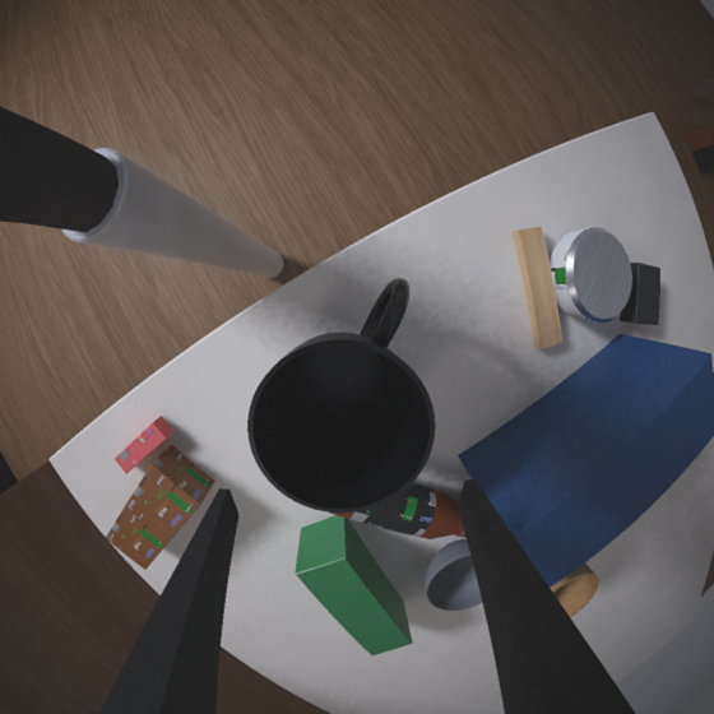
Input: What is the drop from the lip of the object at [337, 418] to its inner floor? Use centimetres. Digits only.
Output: 10.6
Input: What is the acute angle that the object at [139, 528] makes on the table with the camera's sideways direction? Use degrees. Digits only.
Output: 48
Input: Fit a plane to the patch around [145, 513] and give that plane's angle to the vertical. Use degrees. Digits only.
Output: 90
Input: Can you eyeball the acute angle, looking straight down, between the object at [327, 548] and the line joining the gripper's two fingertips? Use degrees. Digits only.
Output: 66
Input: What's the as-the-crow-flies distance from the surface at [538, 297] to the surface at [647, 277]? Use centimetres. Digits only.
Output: 13.5
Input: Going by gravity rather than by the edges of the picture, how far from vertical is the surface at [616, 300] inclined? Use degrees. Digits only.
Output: 90
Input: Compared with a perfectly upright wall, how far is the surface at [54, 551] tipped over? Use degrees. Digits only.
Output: 0
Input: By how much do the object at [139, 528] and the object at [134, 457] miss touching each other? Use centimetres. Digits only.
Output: 0.7
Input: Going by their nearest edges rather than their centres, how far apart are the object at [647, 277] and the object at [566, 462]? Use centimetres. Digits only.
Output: 1.3
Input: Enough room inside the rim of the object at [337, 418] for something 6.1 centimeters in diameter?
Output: Yes.
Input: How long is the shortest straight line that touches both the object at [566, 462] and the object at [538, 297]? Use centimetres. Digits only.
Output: 4.0
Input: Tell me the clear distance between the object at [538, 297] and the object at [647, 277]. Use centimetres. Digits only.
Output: 8.9
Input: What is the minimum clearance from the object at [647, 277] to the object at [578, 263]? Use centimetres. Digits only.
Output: 1.6
